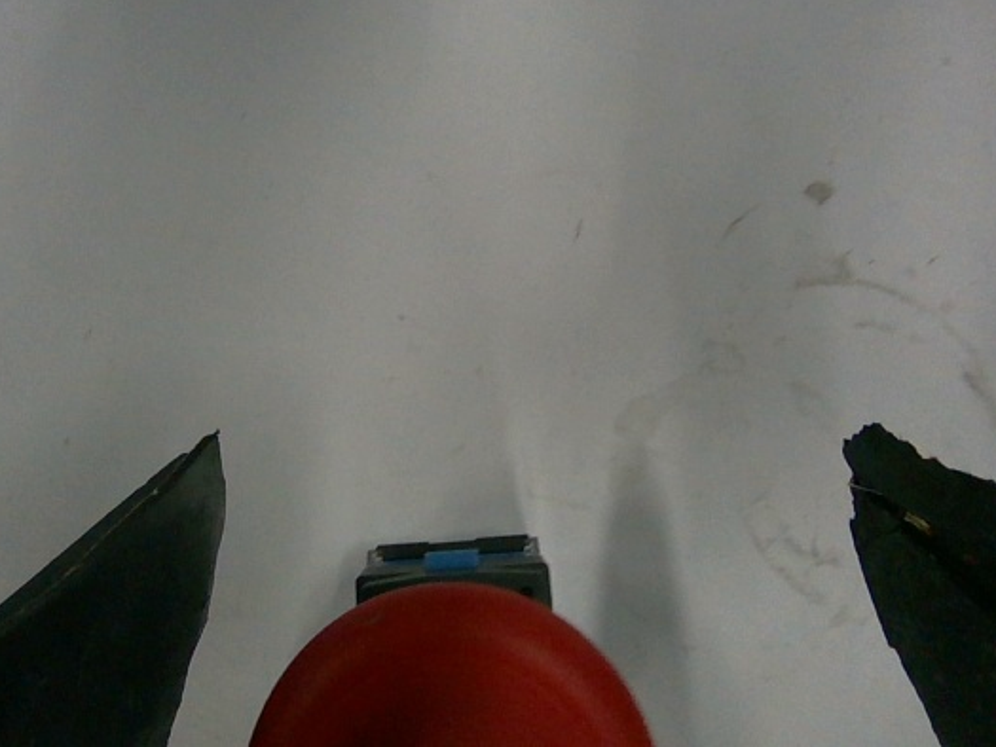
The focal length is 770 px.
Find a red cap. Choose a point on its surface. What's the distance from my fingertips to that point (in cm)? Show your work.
Where the fingertips would meet: pixel (528, 481), depth ≈ 10.0 cm
Red cap: pixel (435, 662), depth ≈ 7.7 cm
Forward = object depth - fingertip depth = 7.7 - 10.0 = -2.3 cm
Right of the fingertips ≈ -1.1 cm
Down from the fingertips ≈ 1.3 cm
Straight-line distance = √(forward² + right² + down²) = √((-2.3)² + (-1.1)² + 1.3²) = 2.9 cm
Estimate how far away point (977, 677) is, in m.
0.076
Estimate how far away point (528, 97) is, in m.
0.162
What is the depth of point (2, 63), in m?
0.169
